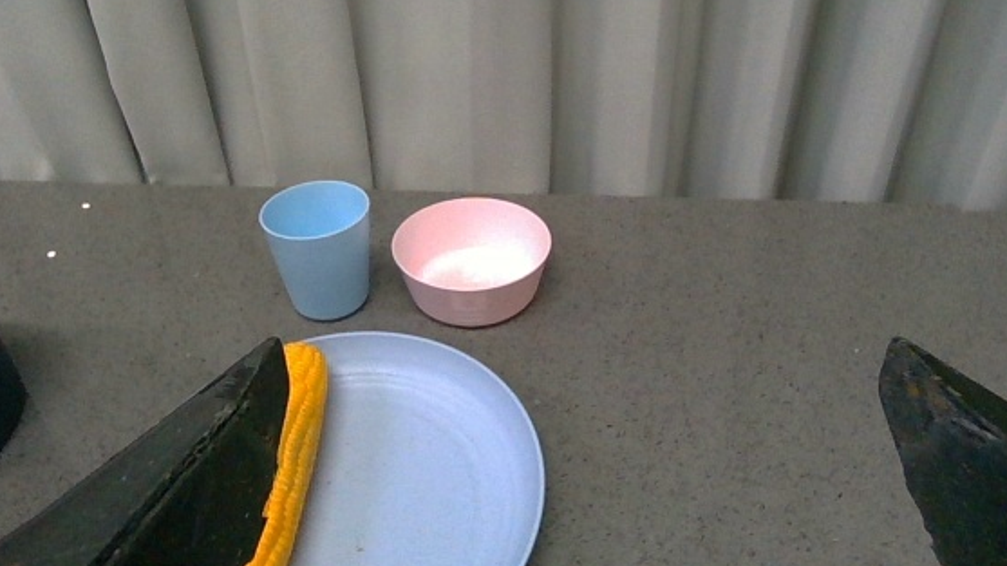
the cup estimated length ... 4.0 in.
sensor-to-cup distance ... 21.5 in.
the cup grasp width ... 2.6 in.
